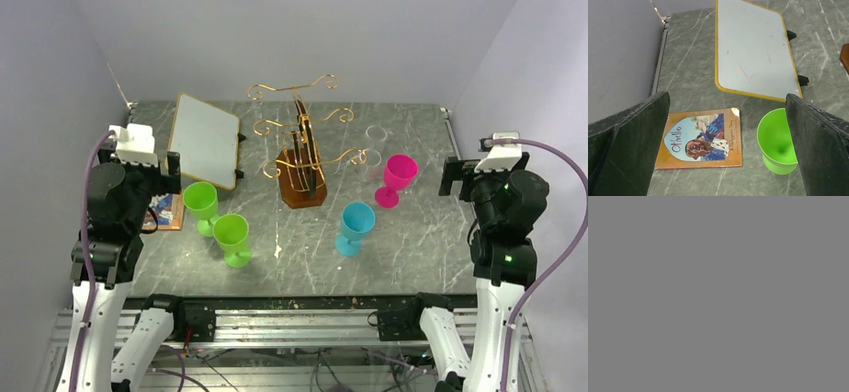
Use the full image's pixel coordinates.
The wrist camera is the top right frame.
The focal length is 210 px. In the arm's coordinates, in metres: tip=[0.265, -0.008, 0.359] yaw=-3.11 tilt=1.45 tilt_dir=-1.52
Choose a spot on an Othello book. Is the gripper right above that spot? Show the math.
Othello book: at (699, 138)
Going straight down, the gripper lands at: (755, 170)
Offset right in the picture ≈ -0.123 m
Offset up in the picture ≈ 0.068 m
Picture right, in the arm's axes = (cos(yaw), sin(yaw)) = (cos(-3.11), sin(-3.11)) = (-1.000, -0.032)
Picture up, in the arm's axes = (-sin(yaw), cos(yaw)) = (0.032, -1.000)
Move = offset right × picture right + offset up × picture up = -0.123 × (-1.000, -0.032) + 0.068 × (0.032, -1.000) = (0.125, -0.064) m
New position = tip + move = (0.265, -0.008) + (0.125, -0.064) = (0.390, -0.072) m
Length of the move = √(0.125² + (-0.064)²) = 0.140 m
Lined up (within 0.02 m)? 0.140 ≥ 0.02, so no
